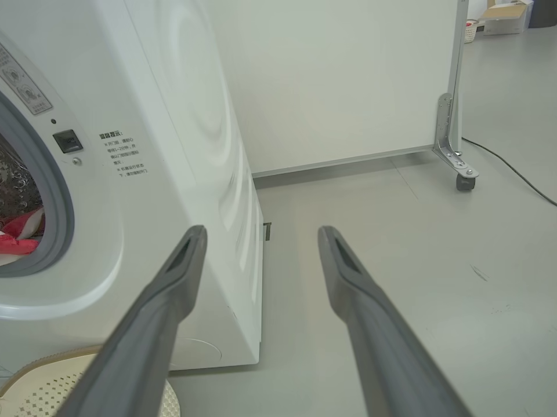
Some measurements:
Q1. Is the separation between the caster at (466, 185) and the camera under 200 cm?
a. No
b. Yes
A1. b.

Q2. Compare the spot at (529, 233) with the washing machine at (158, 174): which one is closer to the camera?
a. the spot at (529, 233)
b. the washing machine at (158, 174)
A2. b.

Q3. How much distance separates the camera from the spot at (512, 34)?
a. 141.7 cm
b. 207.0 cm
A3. b.

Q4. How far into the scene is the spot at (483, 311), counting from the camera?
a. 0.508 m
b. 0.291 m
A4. a.

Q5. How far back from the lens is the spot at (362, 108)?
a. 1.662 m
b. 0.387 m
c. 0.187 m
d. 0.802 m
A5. d.

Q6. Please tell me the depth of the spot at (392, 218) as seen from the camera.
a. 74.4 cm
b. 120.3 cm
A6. a.

